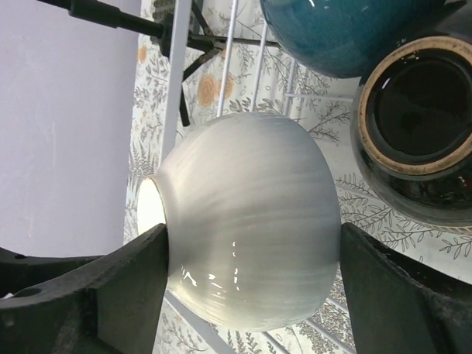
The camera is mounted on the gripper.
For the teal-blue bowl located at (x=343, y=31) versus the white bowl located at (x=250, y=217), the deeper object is the teal-blue bowl.
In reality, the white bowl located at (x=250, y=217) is 8.0 centimetres wide.
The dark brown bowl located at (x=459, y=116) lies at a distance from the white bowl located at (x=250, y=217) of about 8.6 centimetres.
